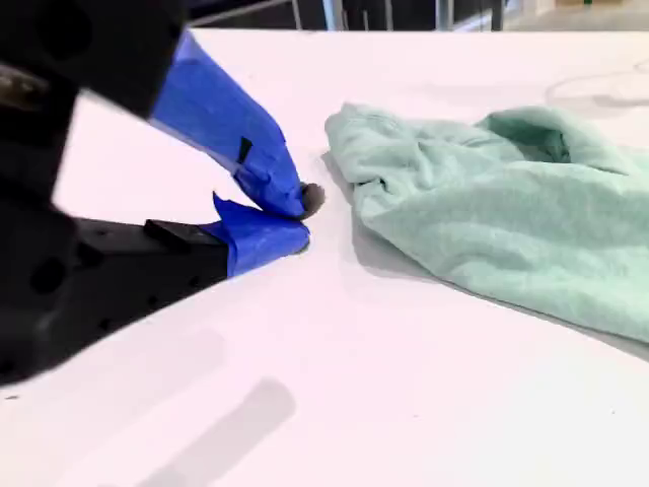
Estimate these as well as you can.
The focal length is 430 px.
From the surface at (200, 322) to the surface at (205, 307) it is 1.0 centimeters.
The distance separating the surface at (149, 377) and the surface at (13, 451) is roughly 4.3 centimeters.
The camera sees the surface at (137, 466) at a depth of 13.2 centimeters.
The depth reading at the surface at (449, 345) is 16.0 centimeters.
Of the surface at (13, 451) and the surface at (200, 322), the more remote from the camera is the surface at (200, 322).
